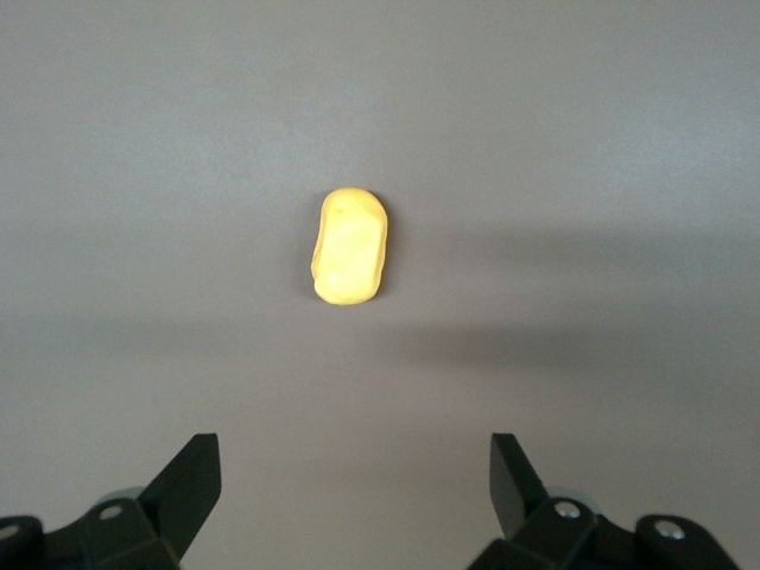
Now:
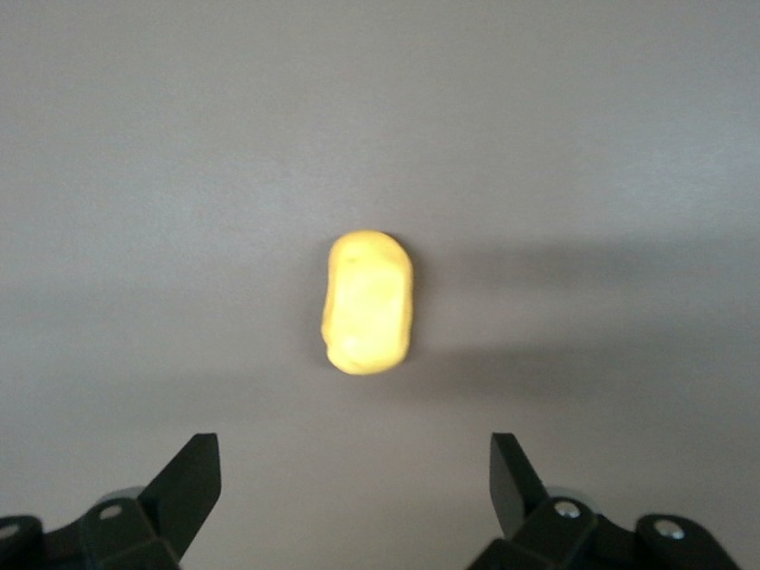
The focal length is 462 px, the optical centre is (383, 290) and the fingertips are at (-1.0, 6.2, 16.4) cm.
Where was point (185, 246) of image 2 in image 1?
[200, 188]
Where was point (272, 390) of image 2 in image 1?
[266, 314]
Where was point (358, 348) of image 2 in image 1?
[338, 282]
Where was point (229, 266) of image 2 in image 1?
[237, 208]
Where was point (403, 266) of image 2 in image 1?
[381, 219]
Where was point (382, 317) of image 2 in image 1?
[361, 259]
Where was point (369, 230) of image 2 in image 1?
[356, 188]
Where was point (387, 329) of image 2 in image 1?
[364, 269]
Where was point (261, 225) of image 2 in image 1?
[266, 175]
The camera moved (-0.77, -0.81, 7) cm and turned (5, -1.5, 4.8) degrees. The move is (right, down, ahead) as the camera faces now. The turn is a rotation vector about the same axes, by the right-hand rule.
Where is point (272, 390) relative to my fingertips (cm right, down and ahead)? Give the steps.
Match in image 1: (266, 314)
Lens distortion: small
With the camera's turn undone = (266, 314) rotated by (-5, 1.5, -4.8) degrees = (282, 364)
Parallax in y = 364 - 390 = -26 px
Pixels from centre = 364 - 290 = 74 px
Depth = (focal length * move down - pixels from centre * move ahead) / parallax = (462 * (-0.81) - 74 * 7) / (-26) = (-374.22 - 518) / (-26) = -892.22 / (-26) = 34.3 cm
Right of the camera = (x - centre x) * depth / focal length = (272 - 383) * 34.3 / 462 = -8.2 cm
Down from the camera = (y - centre y) * depth / focal length = (390 - 290) * 34.3 / 462 = 7.4 cm
From the fingertips = (right, down, depth) - fingertips = (-8.2, 7.4, 34.3) - (-1.0, 6.2, 16.4) = (-7.2, 1.2, 17.9) cm
Between the fingers? no
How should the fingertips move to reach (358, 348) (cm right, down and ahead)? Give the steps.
Match in image 1: (338, 282)
Lens distortion: small
With the camera's turn undone = (338, 282) rotated by (-5, 1.5, -4.8) degrees = (351, 326)
Parallax in y = 326 - 348 = -22 px
Pixels from centre = 326 - 290 = 36 px
Depth = (focal length * move down - pixels from centre * move ahead) / parallax = (462 * (-0.81) - 36 * 7) / (-22) = (-374.22 - 252) / (-22) = -626.22 / (-22) = 28.5 cm
Right of the camera = (x - centre x) * depth / focal length = (358 - 383) * 28.5 / 462 = -1.5 cm
Down from the camera = (y - centre y) * depth / focal length = (348 - 290) * 28.5 / 462 = 3.6 cm
From the fingertips = (right, down, depth) - fingertips = (-1.5, 3.6, 28.5) - (-1.0, 6.2, 16.4) = (-0.5, -2.6, 12.1) cm
Between the fingers? no
